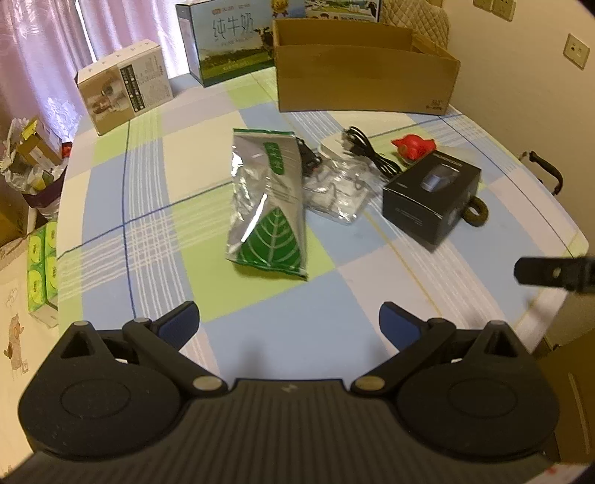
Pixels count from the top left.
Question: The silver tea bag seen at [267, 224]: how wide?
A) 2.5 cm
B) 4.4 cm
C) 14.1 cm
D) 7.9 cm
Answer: D

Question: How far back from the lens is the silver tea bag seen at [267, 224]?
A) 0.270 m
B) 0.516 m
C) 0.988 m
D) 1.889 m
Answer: A

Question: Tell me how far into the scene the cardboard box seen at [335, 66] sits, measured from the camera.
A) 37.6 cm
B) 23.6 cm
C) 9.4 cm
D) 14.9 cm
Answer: A

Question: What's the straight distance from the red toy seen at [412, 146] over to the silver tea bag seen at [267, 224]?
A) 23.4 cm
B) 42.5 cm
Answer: A

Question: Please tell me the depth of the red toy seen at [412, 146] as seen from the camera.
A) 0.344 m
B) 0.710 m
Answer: A

